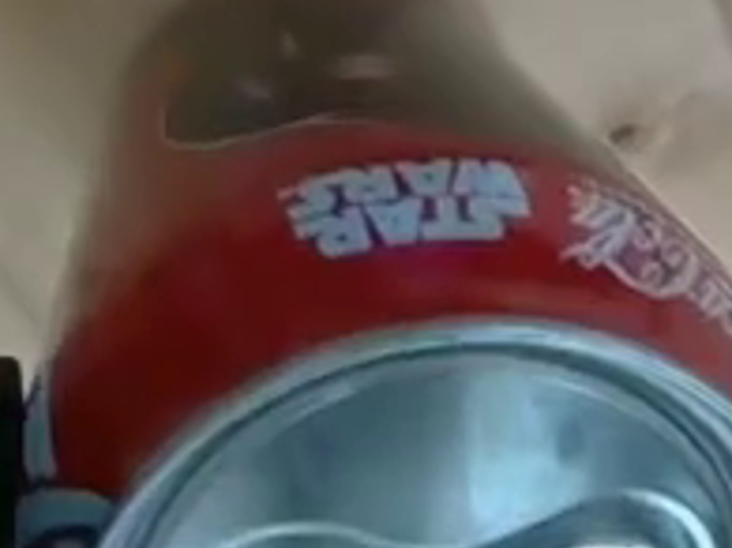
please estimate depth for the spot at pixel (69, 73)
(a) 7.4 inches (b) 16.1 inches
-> a
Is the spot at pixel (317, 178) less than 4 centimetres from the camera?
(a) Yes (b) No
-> b
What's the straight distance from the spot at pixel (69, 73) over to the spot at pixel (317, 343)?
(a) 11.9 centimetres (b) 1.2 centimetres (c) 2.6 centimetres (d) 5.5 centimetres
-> a
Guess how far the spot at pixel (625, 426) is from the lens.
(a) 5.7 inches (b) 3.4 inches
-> b
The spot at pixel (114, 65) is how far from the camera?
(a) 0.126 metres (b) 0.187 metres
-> b
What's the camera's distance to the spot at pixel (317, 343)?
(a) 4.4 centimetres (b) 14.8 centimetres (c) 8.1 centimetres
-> c
